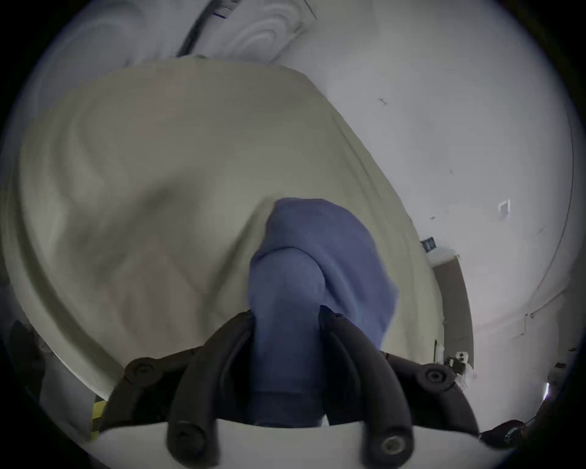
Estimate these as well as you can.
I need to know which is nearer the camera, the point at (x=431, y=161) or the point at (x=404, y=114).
The point at (x=404, y=114)
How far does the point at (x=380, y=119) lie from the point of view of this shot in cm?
78.6 centimeters
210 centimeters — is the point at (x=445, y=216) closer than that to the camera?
Yes
